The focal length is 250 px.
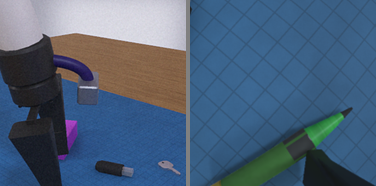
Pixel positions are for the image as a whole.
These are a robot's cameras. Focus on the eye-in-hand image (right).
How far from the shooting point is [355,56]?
138 mm

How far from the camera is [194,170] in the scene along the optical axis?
13.0 centimetres

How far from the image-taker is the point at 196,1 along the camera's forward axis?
0.427ft

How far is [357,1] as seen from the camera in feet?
0.455

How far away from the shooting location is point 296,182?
0.136 metres
